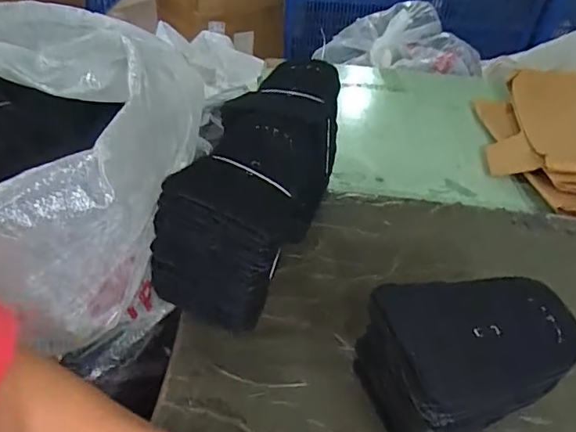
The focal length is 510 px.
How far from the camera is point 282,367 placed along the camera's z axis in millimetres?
485

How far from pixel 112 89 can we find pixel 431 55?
861 millimetres

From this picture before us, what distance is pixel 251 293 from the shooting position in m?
0.455

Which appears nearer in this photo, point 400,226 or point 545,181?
point 400,226

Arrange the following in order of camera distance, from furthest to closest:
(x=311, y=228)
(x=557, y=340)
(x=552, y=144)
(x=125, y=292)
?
1. (x=552, y=144)
2. (x=311, y=228)
3. (x=125, y=292)
4. (x=557, y=340)

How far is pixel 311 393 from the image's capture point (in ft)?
1.539

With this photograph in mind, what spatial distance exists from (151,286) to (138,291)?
18mm

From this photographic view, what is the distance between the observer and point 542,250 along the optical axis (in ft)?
2.061

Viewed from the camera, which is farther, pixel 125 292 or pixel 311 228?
pixel 311 228

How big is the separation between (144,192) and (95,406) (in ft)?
0.525

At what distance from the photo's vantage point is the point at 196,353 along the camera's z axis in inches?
18.92

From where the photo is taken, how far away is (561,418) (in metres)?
0.480

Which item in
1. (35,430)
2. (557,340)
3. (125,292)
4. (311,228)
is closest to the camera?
(35,430)

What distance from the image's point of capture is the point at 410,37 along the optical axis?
1188 mm

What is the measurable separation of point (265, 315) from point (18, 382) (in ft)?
0.816

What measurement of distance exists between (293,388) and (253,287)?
10.3cm

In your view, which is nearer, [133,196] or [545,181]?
[133,196]

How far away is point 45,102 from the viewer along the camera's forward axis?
0.648m

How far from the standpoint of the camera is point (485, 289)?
0.423 metres

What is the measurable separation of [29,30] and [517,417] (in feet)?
2.256

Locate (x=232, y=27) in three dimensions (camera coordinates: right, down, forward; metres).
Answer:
(-0.258, -0.872, 2.298)

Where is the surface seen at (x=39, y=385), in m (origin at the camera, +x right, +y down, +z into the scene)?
(-0.172, 0.117, 0.342)

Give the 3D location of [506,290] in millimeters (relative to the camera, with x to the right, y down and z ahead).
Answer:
(173, 59, 421)
